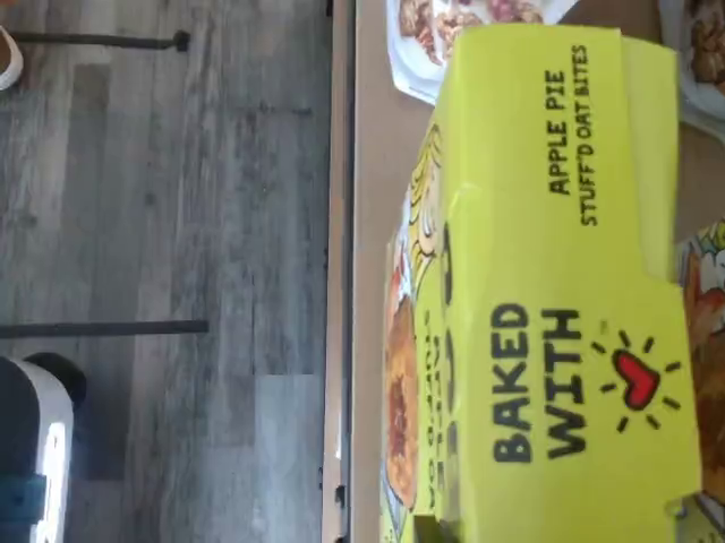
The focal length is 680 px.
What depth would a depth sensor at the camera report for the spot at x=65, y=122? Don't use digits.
One hundred six centimetres.

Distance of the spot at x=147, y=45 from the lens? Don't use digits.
One hundred ten centimetres.

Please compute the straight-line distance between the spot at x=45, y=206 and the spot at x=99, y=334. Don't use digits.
Twenty-one centimetres.

